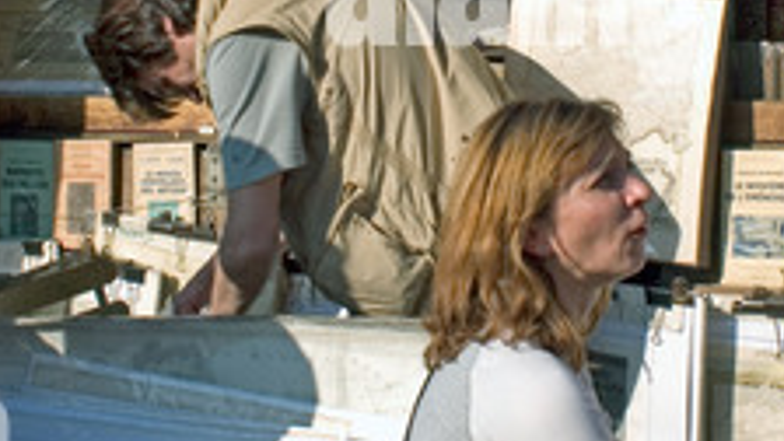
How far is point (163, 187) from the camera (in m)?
4.266
